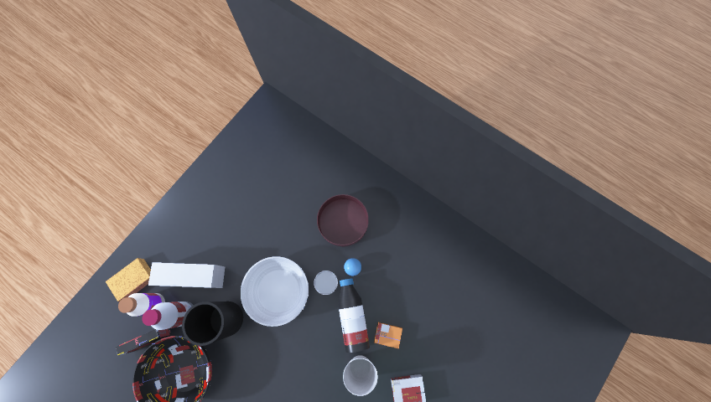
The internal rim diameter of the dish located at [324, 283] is 5.3 cm.
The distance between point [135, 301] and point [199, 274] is 13.0 cm.
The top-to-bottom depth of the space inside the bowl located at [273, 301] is 4.3 cm.
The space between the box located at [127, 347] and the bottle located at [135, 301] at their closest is 3.9 cm.
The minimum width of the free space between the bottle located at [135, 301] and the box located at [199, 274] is 2.0 cm.
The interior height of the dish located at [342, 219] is 3.4 cm.
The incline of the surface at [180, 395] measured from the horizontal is 41 deg.
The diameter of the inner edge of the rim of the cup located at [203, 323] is 7.2 cm.
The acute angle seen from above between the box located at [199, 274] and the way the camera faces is 86 deg.
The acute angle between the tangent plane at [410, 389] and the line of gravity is 90 deg.
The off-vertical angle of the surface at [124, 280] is 90 deg.
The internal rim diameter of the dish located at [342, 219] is 11.7 cm.
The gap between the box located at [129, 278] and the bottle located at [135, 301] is 2.4 cm.
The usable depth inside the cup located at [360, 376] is 9.8 cm.
